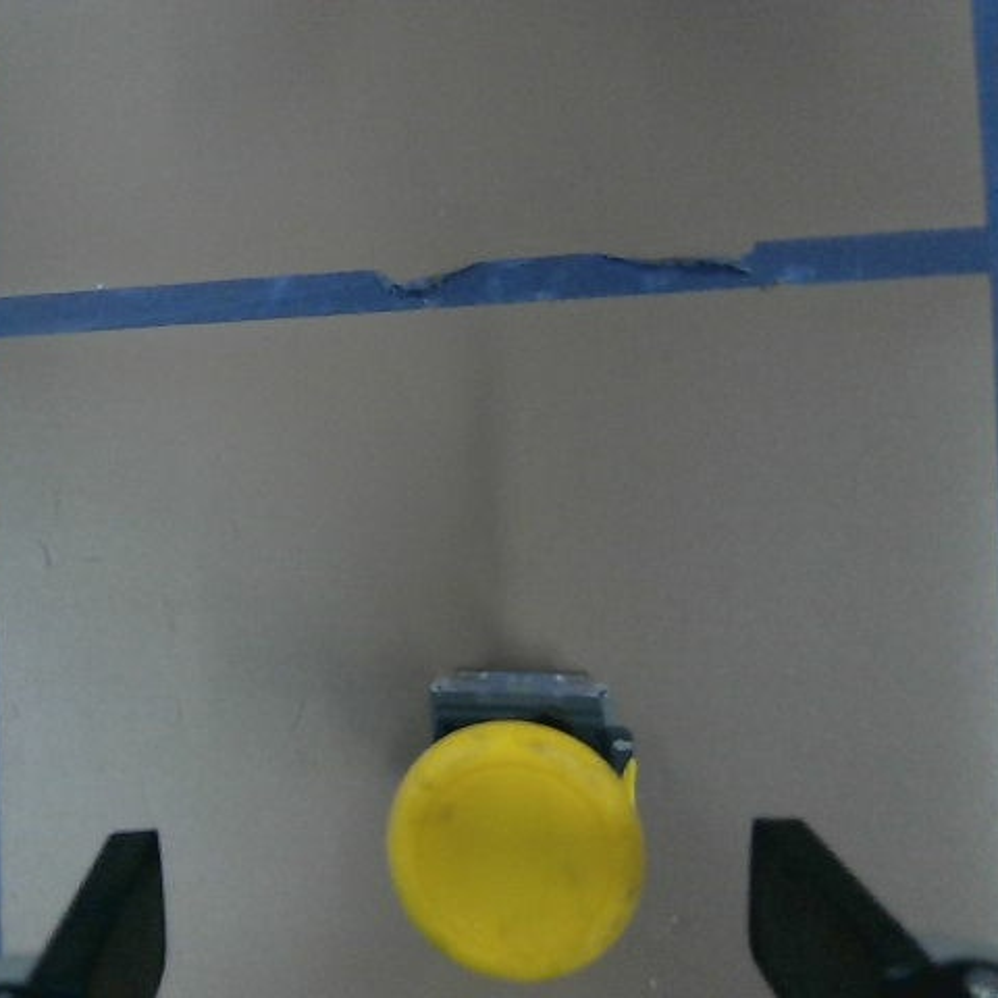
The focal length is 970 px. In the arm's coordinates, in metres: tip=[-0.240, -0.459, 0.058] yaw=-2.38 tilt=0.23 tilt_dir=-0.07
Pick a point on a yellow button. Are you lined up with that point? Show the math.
Yellow button: at (514, 809)
Going straight down, the gripper lands at: (462, 816)
Gap right in the image ≈ 0.009 m
Gap up in the image ≈ 0.001 m
Image right, in the arm's axes = (cos(yaw), sin(yaw)) = (cos(-2.38), sin(-2.38)) = (-0.724, -0.690)
Image up, in the arm's axes = (-sin(yaw), cos(yaw)) = (0.690, -0.724)
Move = gap right × image right + gap up × image up = 0.009 × (-0.724, -0.690) + 0.001 × (0.690, -0.724) = (-0.006, -0.007) m
Target = tip + move = (-0.240, -0.459) + (-0.006, -0.007) = (-0.246, -0.466) m
Length of the move = √((-0.006)² + (-0.007)²) = 0.009 m
Lined up (within 0.02 m)? 0.009 < 0.02, so yes
